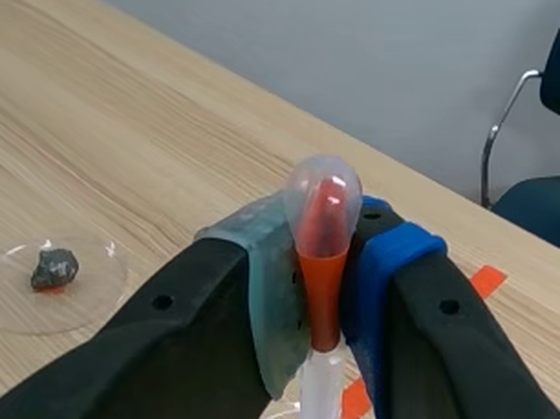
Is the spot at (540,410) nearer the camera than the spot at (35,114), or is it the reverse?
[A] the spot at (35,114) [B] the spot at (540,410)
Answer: [B] the spot at (540,410)
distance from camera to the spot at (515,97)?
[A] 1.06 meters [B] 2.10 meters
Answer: [A] 1.06 meters
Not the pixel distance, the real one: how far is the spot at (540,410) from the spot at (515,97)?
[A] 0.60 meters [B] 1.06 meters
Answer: [B] 1.06 meters
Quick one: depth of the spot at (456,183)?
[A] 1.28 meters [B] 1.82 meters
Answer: [A] 1.28 meters
